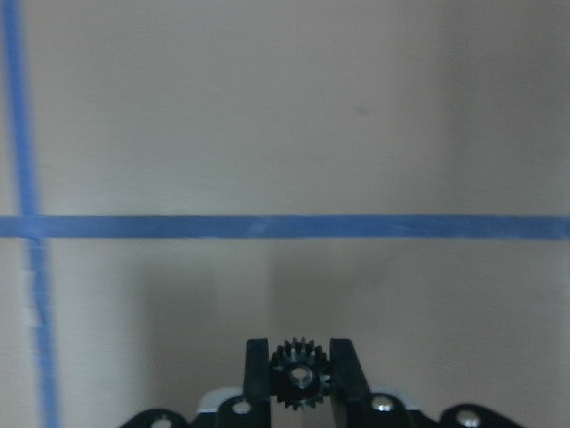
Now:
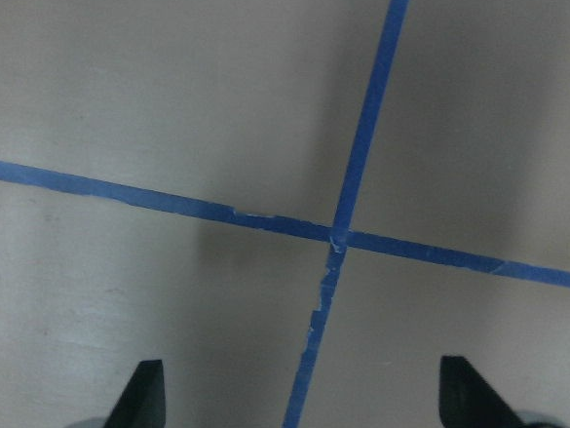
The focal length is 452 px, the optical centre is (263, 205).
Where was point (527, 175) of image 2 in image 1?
[251, 93]
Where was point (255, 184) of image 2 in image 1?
out of view
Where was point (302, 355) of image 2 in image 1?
[28, 389]
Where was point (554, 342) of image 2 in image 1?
[380, 322]
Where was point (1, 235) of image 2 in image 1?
out of view
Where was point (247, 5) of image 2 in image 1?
out of view
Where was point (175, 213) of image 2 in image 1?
out of view
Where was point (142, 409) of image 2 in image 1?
on the gripper
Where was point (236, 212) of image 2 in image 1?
out of view
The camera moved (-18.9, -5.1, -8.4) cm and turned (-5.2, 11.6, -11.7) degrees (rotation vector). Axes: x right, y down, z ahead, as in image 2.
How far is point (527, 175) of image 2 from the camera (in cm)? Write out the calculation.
In image 1: (251, 93)
Lens distortion: small
With the camera's turn undone = (251, 93) rotated by (5.2, -11.6, 11.7) degrees = (185, 36)
Disparity in x = 185 − 527 = -342 px
Pixels from centre = 185 − 263 = -78 px
Depth = (focal length × move right − pixels from centre × move ahead) ÷ disparity = (452 × (-18.9) − (-78) × (-8.4)) ÷ (-342) = (-8542.8 − 655.2) ÷ (-342) = -9198 ÷ (-342) = 26.9 cm
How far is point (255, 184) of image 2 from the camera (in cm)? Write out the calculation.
In image 1: out of view, so can't triangulate
Depth by eye ≈ 25.2 cm
